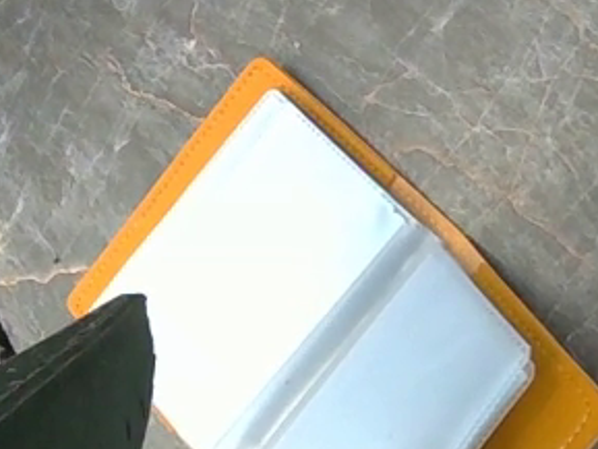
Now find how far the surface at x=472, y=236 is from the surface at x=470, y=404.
roughly 6.3 cm
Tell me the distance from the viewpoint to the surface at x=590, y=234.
roughly 23.0 cm
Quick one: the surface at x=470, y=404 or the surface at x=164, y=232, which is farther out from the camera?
the surface at x=164, y=232
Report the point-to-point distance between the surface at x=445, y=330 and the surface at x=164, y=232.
roughly 10.1 cm
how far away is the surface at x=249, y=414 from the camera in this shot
roughly 26.1 cm
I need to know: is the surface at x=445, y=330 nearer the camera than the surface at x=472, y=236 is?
yes
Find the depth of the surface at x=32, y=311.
roughly 31.2 cm
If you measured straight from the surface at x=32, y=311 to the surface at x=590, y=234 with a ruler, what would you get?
roughly 18.7 cm
